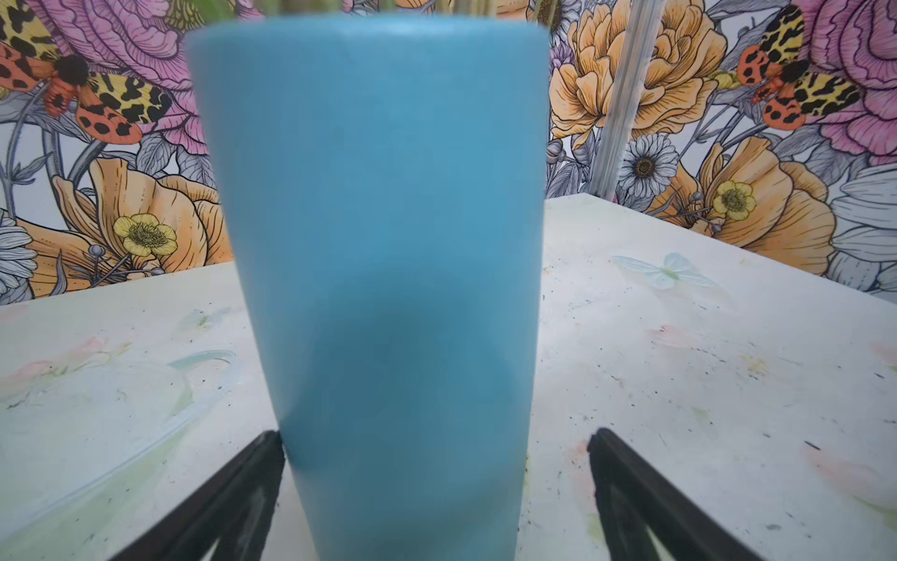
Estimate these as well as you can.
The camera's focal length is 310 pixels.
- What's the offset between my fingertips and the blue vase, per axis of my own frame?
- 0.9cm left, 8.5cm up and 0.9cm back.
